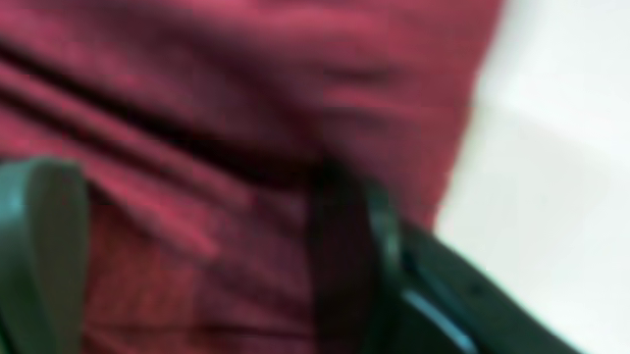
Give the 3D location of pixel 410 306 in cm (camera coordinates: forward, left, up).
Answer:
(8.4, -1.3, -1.9)

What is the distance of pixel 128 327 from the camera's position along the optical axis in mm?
110

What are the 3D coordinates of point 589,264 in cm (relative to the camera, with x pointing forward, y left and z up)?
(14.8, -6.4, -2.2)

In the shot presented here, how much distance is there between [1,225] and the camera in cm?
7.2

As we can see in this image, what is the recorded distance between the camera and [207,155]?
12.7cm

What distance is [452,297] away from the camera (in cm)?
7.9

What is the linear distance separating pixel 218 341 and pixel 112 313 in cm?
2.3

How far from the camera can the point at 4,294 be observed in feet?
0.237

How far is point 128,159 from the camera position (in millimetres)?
122

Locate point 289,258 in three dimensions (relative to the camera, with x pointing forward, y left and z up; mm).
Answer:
(119, 6, -17)

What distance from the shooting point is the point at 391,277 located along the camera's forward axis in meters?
0.086

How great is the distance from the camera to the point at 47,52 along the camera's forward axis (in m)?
0.124

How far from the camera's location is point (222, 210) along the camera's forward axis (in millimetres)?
122
